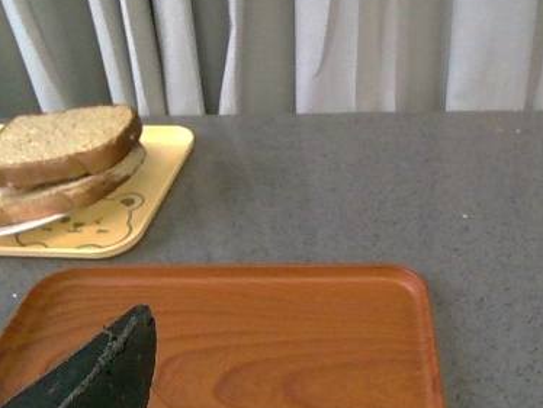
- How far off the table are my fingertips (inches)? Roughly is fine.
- 10in
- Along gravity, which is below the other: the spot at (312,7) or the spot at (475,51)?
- the spot at (475,51)
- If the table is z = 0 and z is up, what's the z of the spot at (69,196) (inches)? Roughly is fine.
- 2in
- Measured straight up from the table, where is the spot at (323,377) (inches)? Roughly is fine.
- 0in
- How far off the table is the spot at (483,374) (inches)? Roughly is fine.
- 0in
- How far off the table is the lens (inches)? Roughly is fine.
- 12in
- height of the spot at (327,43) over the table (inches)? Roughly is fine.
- 4in
